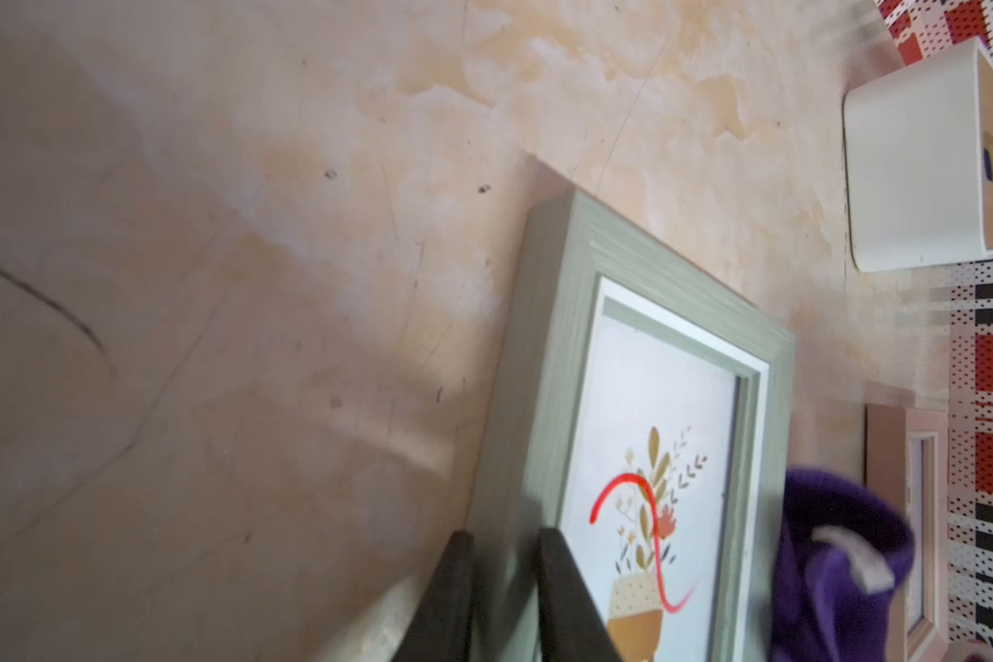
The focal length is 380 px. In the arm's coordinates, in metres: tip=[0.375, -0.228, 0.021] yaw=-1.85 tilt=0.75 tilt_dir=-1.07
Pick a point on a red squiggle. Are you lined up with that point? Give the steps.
Red squiggle: pixel (656, 528)
Where the gripper would land if lowered straight down: (499, 548)
Offset right in the image: about 0.067 m
Offset up in the image: about -0.013 m, ignoring height (the point only appears above the landing spot because of the viewpoint)
Image right, in the arm's axes = (cos(yaw), sin(yaw)) = (cos(-1.85), sin(-1.85)) = (-0.276, -0.961)
Image up, in the arm's axes = (-sin(yaw), cos(yaw)) = (0.961, -0.276)
Move = offset right * image right + offset up * image up = 0.067 * (-0.276, -0.961) + (-0.013) * (0.961, -0.276) = (-0.031, -0.061) m
Goal = tip + move = (0.375, -0.228) + (-0.031, -0.061) = (0.344, -0.289) m
Length of the move = sqrt((-0.031)^2 + (-0.061)^2) = 0.068 m
Lined up (within 0.02 m)? 0.068 >= 0.02, so no
